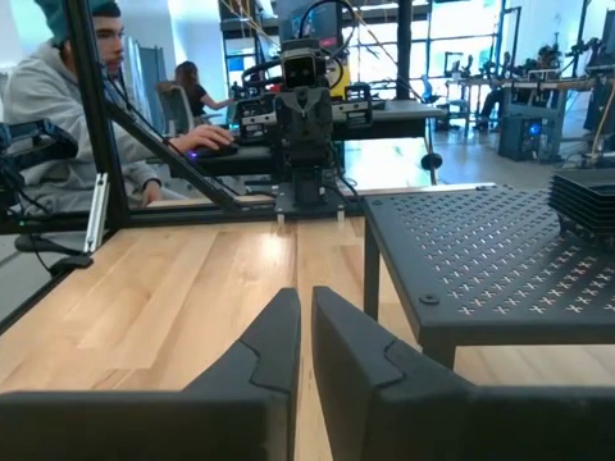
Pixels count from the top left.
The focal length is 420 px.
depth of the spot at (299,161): 28.9 inches
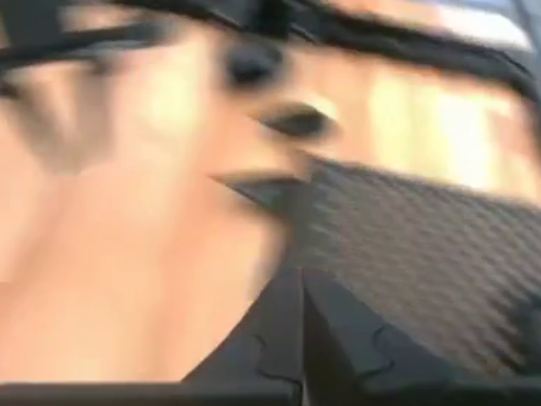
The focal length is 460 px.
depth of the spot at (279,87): 21.4 inches
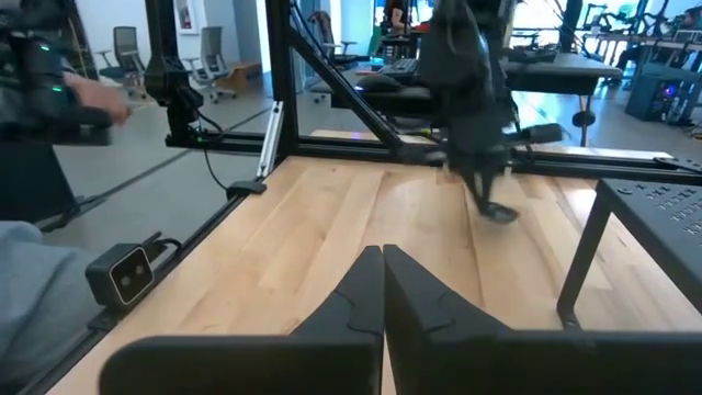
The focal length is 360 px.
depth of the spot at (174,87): 27.1 inches
